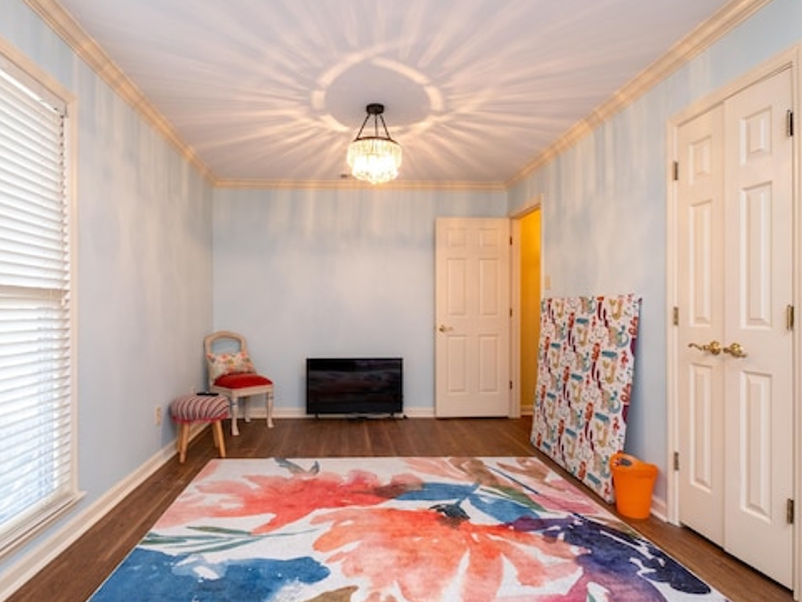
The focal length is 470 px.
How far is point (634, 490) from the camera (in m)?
2.627
